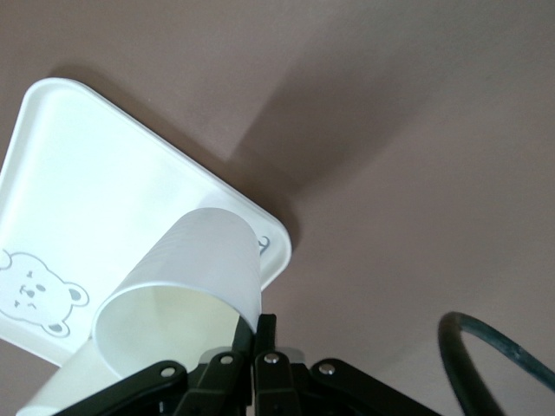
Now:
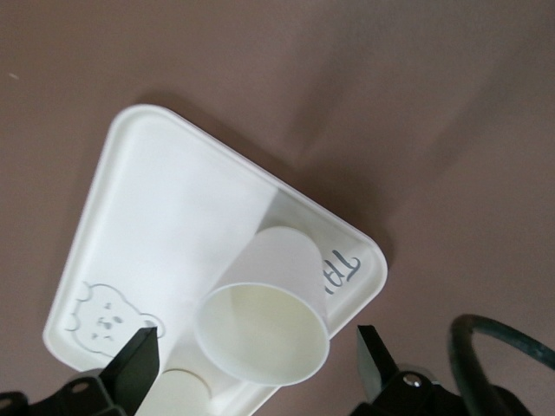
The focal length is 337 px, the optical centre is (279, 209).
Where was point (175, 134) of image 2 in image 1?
[93, 110]
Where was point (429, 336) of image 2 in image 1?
[332, 310]
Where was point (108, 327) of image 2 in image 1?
[31, 295]
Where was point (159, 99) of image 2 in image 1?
[76, 73]
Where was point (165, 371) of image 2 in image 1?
[88, 340]
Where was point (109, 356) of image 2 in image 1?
[34, 324]
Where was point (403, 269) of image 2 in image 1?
[310, 251]
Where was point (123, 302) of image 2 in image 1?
[46, 271]
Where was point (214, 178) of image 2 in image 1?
[133, 157]
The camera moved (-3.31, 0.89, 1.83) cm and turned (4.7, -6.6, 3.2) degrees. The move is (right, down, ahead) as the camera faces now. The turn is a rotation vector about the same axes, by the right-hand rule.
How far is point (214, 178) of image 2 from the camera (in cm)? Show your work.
Match in image 1: (133, 157)
Lens distortion: small
Corrected for the turn = (133, 157) rotated by (-4.7, 6.6, -3.2) degrees = (176, 193)
Parallax in x = 176 − 214 = -38 px
Pixels from centre = 176 − 279 = -103 px
Depth = (focal length × move right − pixels from centre × move ahead) ÷ parallax = (337 × (-3.31) − (-103) × 1.83) ÷ (-38) = (-1115.47 − (-188.49)) ÷ (-38) = -926.98 ÷ (-38) = 24.4 cm
